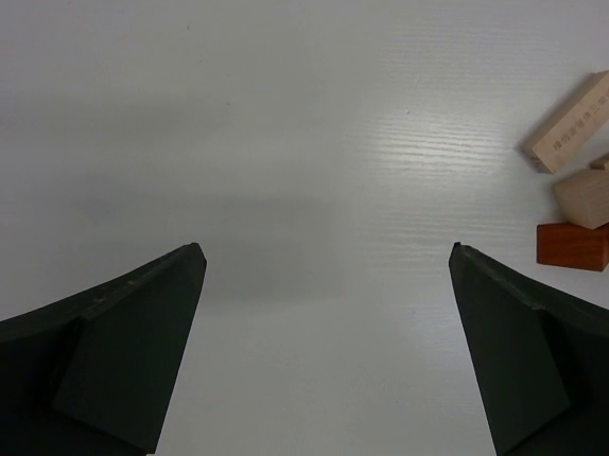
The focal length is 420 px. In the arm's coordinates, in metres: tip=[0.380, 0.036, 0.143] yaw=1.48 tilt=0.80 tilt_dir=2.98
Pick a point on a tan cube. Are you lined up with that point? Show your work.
Tan cube: pixel (592, 196)
Going straight down, the gripper lands at: (319, 215)
Gap right in the picture: about 0.178 m
Gap up in the picture: about 0.012 m
Picture right, in the arm's axes = (cos(yaw), sin(yaw)) = (cos(1.48), sin(1.48)) = (0.091, 0.996)
Picture up, in the arm's axes = (-sin(yaw), cos(yaw)) = (-0.996, 0.091)
Move = gap right * picture right + gap up * picture up = 0.178 * (0.091, 0.996) + 0.012 * (-0.996, 0.091) = (0.004, 0.178) m
Target = tip + move = (0.380, 0.036) + (0.004, 0.178) = (0.384, 0.214) m
Length of the move = sqrt(0.004^2 + 0.178^2) = 0.178 m
Lined up (within 0.02 m)? 0.178 >= 0.02, so no
